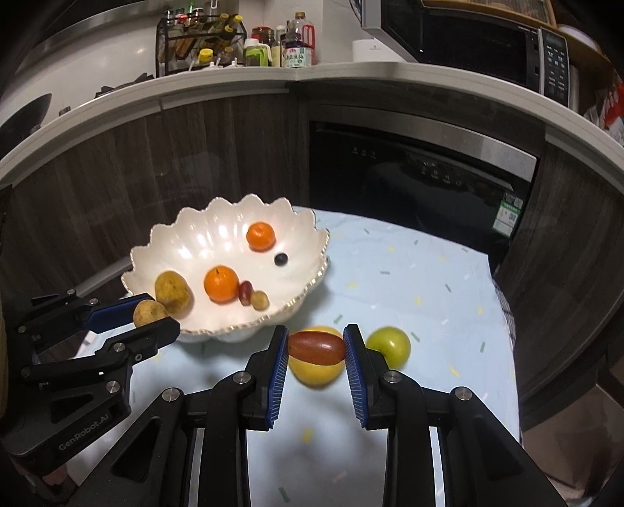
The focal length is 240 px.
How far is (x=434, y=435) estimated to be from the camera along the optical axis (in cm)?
16.5

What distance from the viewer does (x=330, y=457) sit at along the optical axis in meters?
0.16

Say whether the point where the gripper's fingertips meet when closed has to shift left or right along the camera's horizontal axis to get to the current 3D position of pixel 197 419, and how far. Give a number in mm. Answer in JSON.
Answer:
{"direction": "left", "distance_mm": 40}

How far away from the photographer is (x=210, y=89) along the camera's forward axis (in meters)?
0.40

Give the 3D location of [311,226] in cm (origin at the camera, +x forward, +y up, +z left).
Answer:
(34.5, 6.1, 0.6)

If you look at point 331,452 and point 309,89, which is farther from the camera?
point 309,89

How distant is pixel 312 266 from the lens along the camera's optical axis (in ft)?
0.99

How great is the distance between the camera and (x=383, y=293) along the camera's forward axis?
1.046ft

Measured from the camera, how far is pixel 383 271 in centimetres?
35.4

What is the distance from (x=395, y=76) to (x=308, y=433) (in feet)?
1.90

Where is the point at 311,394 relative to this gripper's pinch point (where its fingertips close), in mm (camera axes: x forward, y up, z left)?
(84, -86, 5)

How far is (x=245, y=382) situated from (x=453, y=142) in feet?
1.63

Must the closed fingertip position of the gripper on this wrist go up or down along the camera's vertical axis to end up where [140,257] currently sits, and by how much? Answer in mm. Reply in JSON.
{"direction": "up", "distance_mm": 52}

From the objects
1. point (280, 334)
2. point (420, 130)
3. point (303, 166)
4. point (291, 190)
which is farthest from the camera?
point (291, 190)

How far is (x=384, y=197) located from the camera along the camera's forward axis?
1.831 feet

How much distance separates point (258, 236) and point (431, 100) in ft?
1.39

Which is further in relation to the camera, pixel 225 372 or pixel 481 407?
pixel 225 372

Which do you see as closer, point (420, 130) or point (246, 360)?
point (246, 360)

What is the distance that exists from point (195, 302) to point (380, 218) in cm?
48.6

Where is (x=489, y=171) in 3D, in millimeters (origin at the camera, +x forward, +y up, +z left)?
(338, 184, -328)

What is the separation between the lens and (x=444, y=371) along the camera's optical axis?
0.22 m

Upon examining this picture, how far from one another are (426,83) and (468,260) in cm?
34.7

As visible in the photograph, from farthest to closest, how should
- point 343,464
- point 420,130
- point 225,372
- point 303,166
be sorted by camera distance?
point 303,166 → point 420,130 → point 225,372 → point 343,464

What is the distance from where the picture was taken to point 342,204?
67.5 centimetres

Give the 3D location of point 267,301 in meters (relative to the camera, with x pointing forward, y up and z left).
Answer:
(0.285, -0.039, 0.057)

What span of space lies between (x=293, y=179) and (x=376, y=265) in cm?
49.4

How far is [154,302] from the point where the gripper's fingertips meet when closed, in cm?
10.6
